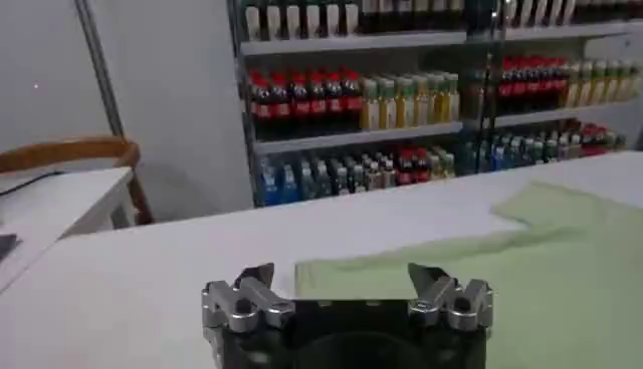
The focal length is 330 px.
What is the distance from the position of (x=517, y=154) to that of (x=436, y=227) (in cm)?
133.2

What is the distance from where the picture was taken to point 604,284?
354 mm

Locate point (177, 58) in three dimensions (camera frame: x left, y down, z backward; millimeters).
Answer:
(707, -634, -1604)

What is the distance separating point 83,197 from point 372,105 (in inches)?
39.64

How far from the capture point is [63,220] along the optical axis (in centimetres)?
58.2

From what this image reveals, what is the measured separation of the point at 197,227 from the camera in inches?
20.72

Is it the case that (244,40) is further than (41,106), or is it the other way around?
(41,106)

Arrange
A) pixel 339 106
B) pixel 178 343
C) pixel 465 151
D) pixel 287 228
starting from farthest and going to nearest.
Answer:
pixel 465 151
pixel 339 106
pixel 287 228
pixel 178 343

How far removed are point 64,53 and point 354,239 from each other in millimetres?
1750

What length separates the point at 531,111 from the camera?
1496 millimetres

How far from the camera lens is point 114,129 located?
1646 mm

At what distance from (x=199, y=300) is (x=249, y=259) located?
3.38 inches

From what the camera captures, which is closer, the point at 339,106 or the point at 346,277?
the point at 346,277

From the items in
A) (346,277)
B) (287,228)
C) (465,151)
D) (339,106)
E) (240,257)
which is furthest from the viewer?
(465,151)

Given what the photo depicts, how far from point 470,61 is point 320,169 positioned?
0.752 m

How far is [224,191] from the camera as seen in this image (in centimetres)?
188.9

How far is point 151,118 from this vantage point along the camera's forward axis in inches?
65.97

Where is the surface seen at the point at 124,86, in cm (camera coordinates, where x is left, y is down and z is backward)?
(96.6, -49.7, -160.1)

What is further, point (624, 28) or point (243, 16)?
point (624, 28)

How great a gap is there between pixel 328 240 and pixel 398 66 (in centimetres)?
141.9

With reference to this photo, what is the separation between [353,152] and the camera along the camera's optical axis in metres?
1.587

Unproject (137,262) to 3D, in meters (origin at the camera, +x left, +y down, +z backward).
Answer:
(0.249, 0.099, -0.442)

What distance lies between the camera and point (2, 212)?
0.629 metres
